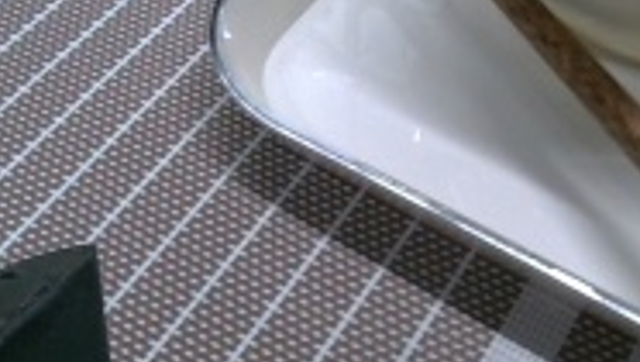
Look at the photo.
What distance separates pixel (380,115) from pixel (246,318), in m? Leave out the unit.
0.052
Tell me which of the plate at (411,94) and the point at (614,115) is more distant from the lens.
plate
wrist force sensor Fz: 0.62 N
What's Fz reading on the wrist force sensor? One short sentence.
Fz on the wrist force sensor reads 0.62 N.
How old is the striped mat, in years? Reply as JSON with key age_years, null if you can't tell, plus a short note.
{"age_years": null, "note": "can't tell age from a photo"}
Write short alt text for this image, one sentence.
A white tray with a shiny rim sits on a brown and white striped woven mat.
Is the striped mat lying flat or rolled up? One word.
Flat
